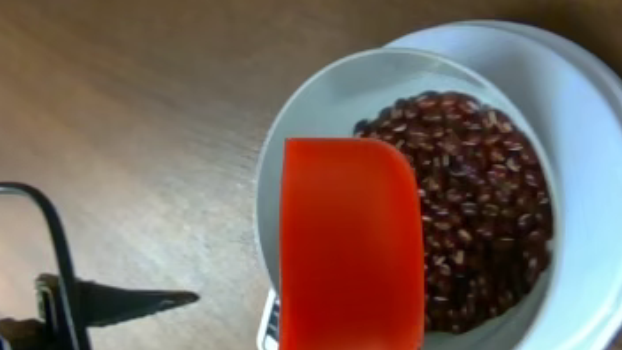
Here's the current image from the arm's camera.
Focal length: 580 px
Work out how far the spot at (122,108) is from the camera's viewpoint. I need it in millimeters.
It's about 427 mm away.

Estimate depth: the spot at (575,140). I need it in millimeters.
Estimated at 203 mm.

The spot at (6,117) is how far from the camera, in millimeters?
The spot at (6,117) sits about 541 mm away.

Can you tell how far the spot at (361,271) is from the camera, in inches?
Its depth is about 3.7 in.

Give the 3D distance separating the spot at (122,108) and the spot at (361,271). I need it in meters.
~0.371 m

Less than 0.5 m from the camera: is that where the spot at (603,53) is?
Yes.

